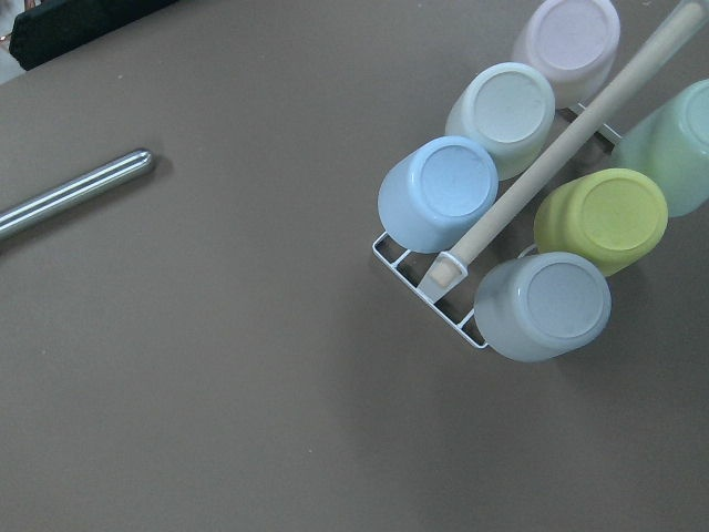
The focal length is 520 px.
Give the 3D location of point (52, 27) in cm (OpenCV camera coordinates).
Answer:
(-29.4, -23.5, 49.8)

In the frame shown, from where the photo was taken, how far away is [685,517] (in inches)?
16.51

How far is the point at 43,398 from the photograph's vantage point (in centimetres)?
46.3

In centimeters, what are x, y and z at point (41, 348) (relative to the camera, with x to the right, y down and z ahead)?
(-28.8, 7.3, 47.2)

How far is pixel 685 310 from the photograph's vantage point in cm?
44.8

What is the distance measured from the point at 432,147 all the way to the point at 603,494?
325 mm

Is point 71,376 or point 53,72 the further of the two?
point 53,72

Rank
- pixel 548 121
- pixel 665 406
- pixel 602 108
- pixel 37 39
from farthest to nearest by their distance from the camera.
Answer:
1. pixel 37 39
2. pixel 665 406
3. pixel 548 121
4. pixel 602 108

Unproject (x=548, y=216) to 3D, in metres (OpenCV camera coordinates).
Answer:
(0.132, -0.036, 0.350)

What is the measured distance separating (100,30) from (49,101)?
0.09 m

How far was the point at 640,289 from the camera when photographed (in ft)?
1.49

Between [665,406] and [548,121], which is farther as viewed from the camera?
[665,406]

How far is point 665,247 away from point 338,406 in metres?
0.32

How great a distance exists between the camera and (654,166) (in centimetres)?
34.2

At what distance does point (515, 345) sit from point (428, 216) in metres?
0.10

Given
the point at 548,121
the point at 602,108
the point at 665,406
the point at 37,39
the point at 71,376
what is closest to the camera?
the point at 602,108

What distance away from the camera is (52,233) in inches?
19.34

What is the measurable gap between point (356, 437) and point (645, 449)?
0.24 m

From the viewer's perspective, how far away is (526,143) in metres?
0.32

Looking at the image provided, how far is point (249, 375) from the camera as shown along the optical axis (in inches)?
18.02

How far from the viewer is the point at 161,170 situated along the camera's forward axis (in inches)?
19.56

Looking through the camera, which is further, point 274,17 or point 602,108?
point 274,17

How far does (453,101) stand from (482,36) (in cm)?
7.5
